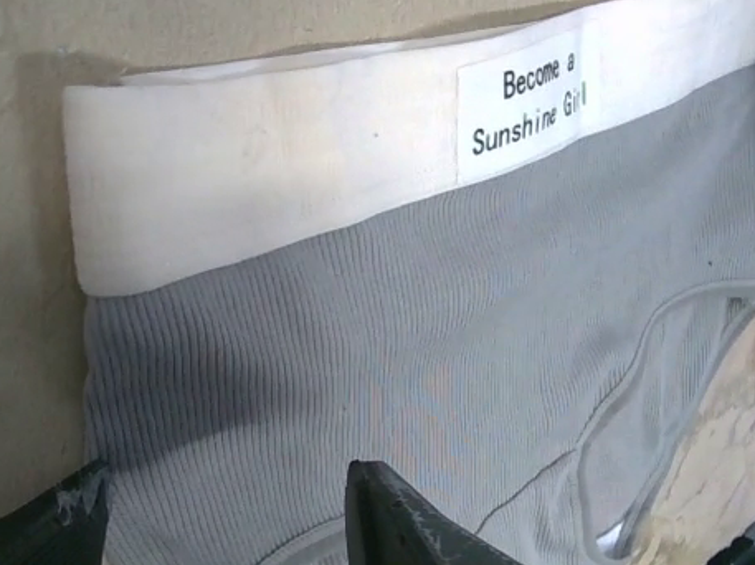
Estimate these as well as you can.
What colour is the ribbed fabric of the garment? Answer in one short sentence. The ribbed fabric is grey.
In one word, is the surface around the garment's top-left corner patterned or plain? Plain
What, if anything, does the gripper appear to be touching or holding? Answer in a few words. Possibly the underwear's ribbed fabric
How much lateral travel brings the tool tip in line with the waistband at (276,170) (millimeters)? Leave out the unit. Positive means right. 8
